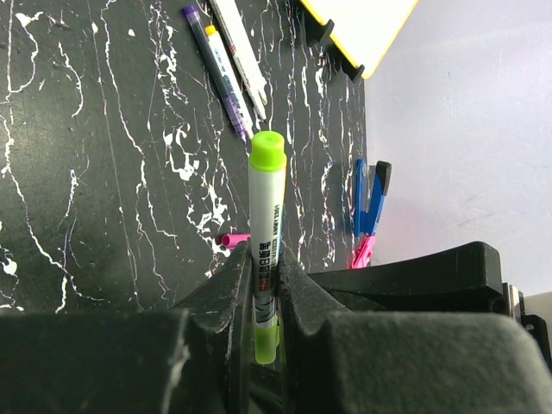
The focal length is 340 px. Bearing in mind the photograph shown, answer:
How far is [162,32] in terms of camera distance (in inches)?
9.68

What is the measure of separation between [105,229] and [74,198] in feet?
0.09

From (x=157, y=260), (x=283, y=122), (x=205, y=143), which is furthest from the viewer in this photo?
(x=283, y=122)

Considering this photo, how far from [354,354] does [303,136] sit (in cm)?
43.5

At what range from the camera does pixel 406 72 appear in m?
0.68

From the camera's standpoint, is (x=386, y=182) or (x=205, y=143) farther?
(x=386, y=182)

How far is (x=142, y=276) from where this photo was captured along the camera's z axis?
0.24 metres

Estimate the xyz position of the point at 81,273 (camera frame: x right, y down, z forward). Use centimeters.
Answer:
(-11.2, 3.8, 20.0)

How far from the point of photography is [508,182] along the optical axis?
63.0 centimetres

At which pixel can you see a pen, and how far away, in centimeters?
(266,216), 10.6 centimeters

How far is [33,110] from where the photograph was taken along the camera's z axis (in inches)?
6.91

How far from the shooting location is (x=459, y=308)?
138 mm

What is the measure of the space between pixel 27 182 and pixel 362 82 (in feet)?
2.09

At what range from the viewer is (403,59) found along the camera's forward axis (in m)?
0.68

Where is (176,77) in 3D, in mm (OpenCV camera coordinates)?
(-72, -102, 259)

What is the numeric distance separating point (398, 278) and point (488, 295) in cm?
3.5

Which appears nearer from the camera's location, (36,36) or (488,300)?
(488,300)

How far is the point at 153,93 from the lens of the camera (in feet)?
0.79

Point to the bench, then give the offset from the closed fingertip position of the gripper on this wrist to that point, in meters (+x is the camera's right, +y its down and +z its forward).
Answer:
(104, 172), offset (-0.102, -0.042, 0.062)
